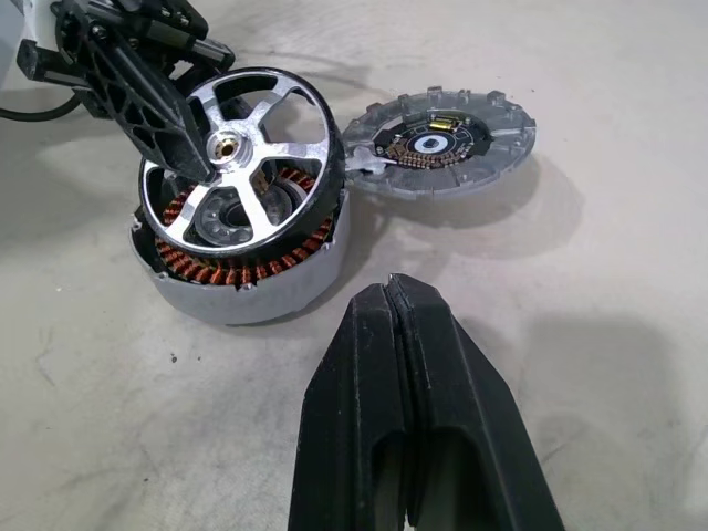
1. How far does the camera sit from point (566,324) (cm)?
Around 15.9 cm.
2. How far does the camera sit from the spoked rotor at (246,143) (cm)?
Around 16.2 cm.
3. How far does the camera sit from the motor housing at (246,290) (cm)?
Around 15.1 cm.
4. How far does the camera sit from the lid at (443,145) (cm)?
Around 18.2 cm.
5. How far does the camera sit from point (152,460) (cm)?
Around 14.0 cm.
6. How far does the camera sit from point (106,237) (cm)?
Around 19.9 cm.
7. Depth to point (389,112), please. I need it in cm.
Around 20.3 cm.
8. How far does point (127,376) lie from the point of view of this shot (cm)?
Around 15.8 cm.
